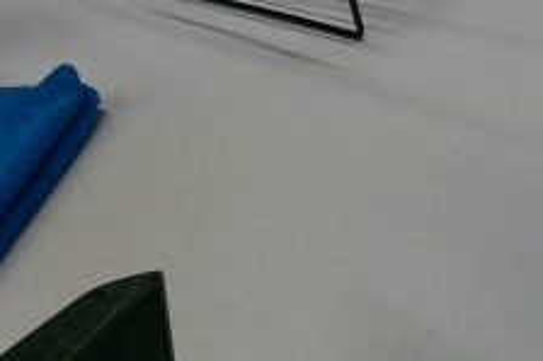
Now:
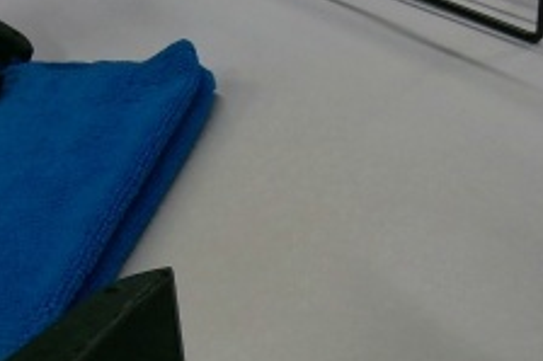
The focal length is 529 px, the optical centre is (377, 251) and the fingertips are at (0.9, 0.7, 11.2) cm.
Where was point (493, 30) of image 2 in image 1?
[324, 33]
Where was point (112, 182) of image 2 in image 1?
out of view
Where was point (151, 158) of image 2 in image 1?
[35, 157]
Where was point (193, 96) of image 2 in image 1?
[77, 109]
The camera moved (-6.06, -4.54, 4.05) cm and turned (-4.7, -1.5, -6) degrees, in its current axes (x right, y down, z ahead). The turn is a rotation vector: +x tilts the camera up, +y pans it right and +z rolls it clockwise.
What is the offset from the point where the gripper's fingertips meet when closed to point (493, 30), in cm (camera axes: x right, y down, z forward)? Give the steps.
In image 1: (324, 33)
Lens distortion: small
With the camera's turn undone = (324, 33) rotated by (4.7, 1.5, 6) degrees = (362, -23)
Disparity in x = 362 - 493 = -131 px
Pixels from centre = 362 - 377 = -15 px
Depth = (focal length × move right - pixels from centre × move ahead) / disparity = (529 × (-6.06) - (-15) × 4.05) / (-131) = (-3205.74 - (-60.75)) / (-131) = -3144.99 / (-131) = 24.0 cm
Right of the camera = (x - centre x) × depth / focal length = (493 - 377) × 24.0 / 529 = 5.3 cm
Down from the camera = (y - centre y) × depth / focal length = (30 - 251) × 24.0 / 529 = -10.0 cm
From the fingertips = (right, down, depth) - fingertips = (5.3, -10.0, 24.0) - (0.9, 0.7, 11.2) = (4.4, -10.7, 12.8) cm
Between the fingers? no
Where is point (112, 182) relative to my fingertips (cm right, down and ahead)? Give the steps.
In image 1: out of view, so can't triangulate
Depth ≈ 20.1 cm
Right of the camera = (x - centre x) × depth / focal length = (112 - 377) × 20.1 / 529 = -10.1 cm
Down from the camera = (y - centre y) × depth / focal length = (182 - 251) × 20.1 / 529 = -2.6 cm
From the fingertips = (right, down, depth) - fingertips = (-10.1, -2.6, 20.1) - (0.9, 0.7, 11.2) = (-11.0, -3.3, 8.9) cm
Between the fingers? no
